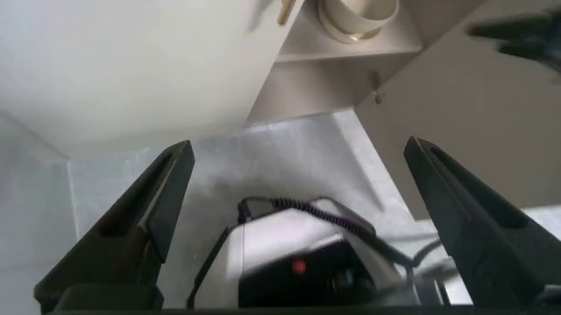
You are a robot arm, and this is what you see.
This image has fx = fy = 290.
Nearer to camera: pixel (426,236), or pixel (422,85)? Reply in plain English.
Pixel (422,85) sits closer.

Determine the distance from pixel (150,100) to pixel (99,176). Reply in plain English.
About 37.3 centimeters apart.

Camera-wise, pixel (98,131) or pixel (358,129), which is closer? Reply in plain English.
Pixel (98,131) is closest.

